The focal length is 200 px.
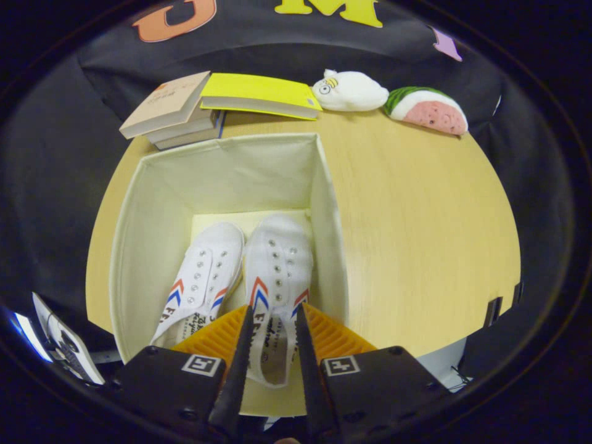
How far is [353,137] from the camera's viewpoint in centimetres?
39.8

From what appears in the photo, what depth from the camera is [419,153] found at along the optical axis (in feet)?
1.25

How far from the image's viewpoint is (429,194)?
33.1cm

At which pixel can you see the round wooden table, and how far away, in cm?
(420, 235), 29.7 cm

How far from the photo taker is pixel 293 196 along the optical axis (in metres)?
0.26

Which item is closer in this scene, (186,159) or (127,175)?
(186,159)

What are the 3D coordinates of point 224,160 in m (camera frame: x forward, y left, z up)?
(0.187, 0.073, 0.074)

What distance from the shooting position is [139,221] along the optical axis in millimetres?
164

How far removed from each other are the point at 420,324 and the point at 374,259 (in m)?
0.16

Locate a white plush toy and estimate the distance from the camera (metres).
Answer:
[349, 91], 0.339 metres

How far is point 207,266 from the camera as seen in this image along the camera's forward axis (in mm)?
210

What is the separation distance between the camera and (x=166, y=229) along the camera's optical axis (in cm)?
21.3

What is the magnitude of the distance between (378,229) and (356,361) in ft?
0.89

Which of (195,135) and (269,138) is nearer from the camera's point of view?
(269,138)

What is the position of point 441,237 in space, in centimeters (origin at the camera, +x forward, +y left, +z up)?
(29.4, -27.1, -2.9)

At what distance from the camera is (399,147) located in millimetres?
387

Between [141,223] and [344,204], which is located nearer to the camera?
[141,223]

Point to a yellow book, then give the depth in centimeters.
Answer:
[260,94], 31.7 centimeters

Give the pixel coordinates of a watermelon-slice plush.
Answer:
(427, 111)

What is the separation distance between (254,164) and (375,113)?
46.5 cm

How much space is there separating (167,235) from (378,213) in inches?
12.67

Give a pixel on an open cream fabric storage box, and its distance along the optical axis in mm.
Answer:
(224, 151), 174 mm
